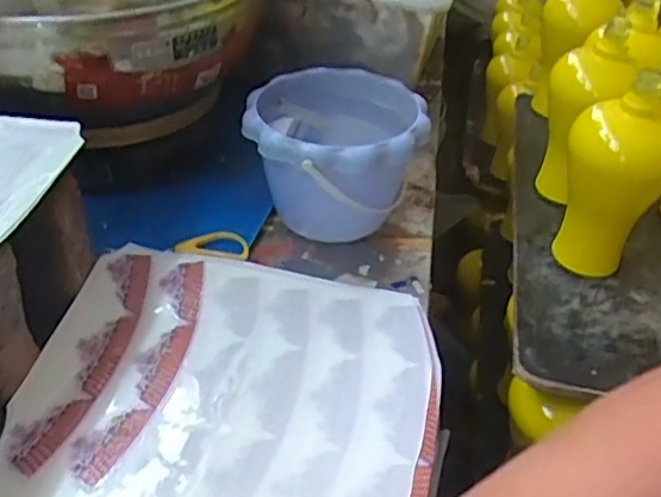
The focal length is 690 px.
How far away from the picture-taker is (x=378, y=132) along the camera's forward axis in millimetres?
671

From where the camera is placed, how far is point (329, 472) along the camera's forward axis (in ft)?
1.440

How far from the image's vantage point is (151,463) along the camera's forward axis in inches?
17.20

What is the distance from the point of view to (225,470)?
43.7 cm

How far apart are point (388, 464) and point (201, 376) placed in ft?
0.494

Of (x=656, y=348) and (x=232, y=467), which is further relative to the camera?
(x=656, y=348)

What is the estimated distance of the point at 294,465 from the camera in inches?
17.45

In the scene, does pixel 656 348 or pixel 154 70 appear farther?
pixel 656 348

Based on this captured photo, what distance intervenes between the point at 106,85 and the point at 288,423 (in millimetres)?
294

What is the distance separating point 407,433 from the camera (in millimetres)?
464

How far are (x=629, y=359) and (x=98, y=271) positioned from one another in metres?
0.464

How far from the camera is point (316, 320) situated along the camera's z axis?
54.8cm

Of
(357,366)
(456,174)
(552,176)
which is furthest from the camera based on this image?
(456,174)

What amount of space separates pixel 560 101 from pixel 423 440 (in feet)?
1.477

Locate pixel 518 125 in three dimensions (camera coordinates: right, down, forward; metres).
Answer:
(0.257, -0.168, 0.946)

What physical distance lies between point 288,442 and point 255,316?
0.393 feet

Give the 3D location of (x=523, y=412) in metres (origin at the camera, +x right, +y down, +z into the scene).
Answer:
(0.188, 0.160, 0.674)

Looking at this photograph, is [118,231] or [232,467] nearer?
[232,467]

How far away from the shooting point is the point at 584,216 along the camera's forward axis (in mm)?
706

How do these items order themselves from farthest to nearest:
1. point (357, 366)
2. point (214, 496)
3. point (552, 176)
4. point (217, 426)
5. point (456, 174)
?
point (456, 174) → point (552, 176) → point (357, 366) → point (217, 426) → point (214, 496)

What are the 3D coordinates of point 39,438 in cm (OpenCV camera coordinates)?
(-19.0, 12.4, 44.9)

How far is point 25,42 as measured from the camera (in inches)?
19.97

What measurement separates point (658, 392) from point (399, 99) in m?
0.369
